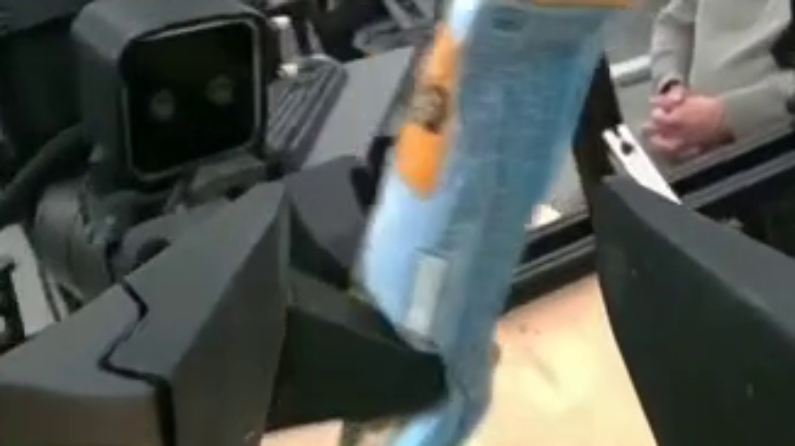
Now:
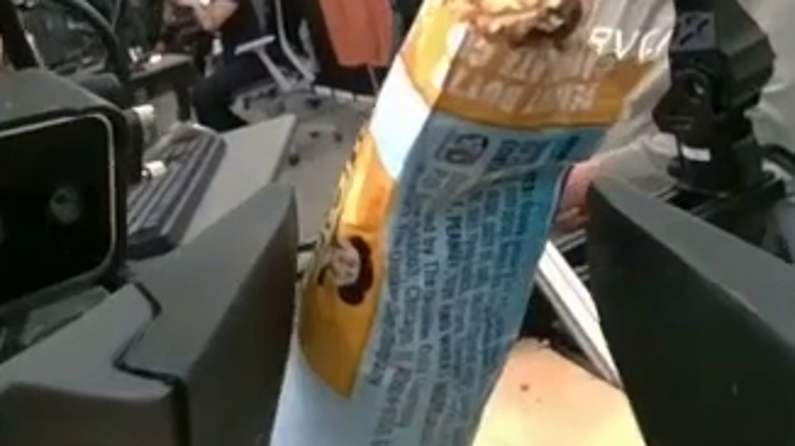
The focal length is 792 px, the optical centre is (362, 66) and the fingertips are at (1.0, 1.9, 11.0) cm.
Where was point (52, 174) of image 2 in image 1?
[211, 65]
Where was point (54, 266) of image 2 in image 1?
[215, 140]
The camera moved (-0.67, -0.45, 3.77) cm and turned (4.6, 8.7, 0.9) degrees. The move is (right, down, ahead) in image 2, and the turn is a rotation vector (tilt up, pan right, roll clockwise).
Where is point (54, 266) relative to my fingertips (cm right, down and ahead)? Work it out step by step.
In image 1: (215, 140)
Lens distortion: small
With the camera's turn undone = (215, 140) rotated by (-4.6, -8.7, -0.9) degrees = (85, 213)
Parallax in y = 213 - 266 = -53 px
Pixels from centre = 213 - 66 = 147 px
Depth = (focal length × move down - pixels from centre × move ahead) / parallax = (792 × (-0.45) - 147 × 3.77) / (-53) = (-356.4 - 554.19) / (-53) = -910.59 / (-53) = 17.2 cm
Right of the camera = (x - centre x) × depth / focal length = (54 - 362) × 17.2 / 792 = -6.7 cm
Down from the camera = (y - centre y) × depth / focal length = (266 - 66) × 17.2 / 792 = 4.3 cm
Offset = (right, down, depth) - fingertips = (-6.7, 4.3, 17.2) - (1.0, 1.9, 11.0) = (-7.7, 2.4, 6.2) cm
Between the fingers? no
